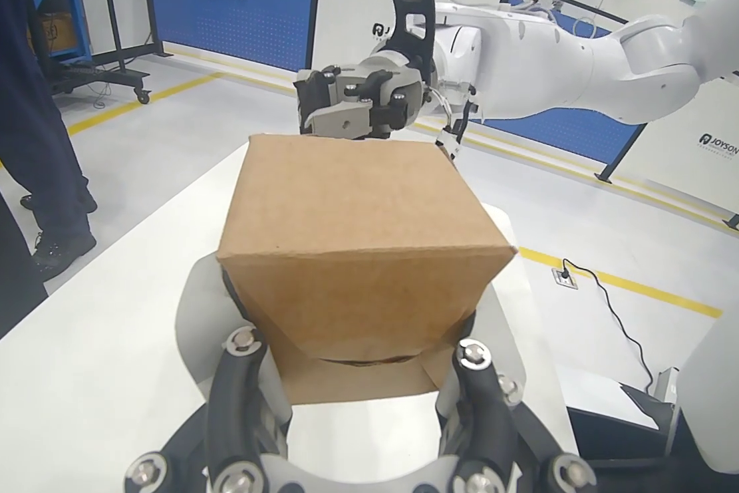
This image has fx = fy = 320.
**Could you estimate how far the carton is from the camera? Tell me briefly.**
84 mm.

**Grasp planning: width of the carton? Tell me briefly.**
75 mm or so.

